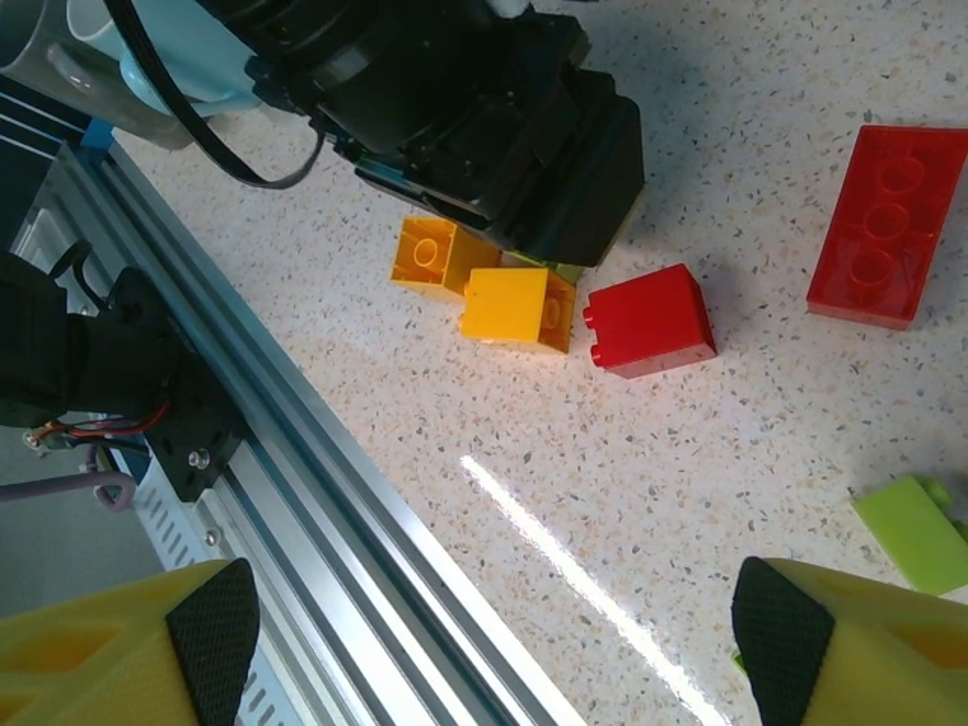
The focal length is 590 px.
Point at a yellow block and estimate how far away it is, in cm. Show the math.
Pixel: (522, 306)
Opposite edges: (466, 299), (572, 313)
Apparent span = sqrt((572 - 466)^2 + (313 - 299)^2) = 107 px
Real span ≈ 4.8 cm
Distance from the camera = focal length * real span / apparent span = 590 * 4.8 / 107 = 26.5 cm
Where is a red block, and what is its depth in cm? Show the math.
Pixel: (905, 170)
Opposite edges: (856, 321), (917, 129)
Apparent span = sqrt((917 - 856)^2 + (321 - 129)^2) = 201 px
Real span ≈ 6.6 cm
Distance from the camera = focal length * real span / apparent span = 590 * 6.6 / 201 = 19.4 cm
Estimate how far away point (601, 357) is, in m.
0.229
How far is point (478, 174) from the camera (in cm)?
16.4
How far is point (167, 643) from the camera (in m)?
0.069
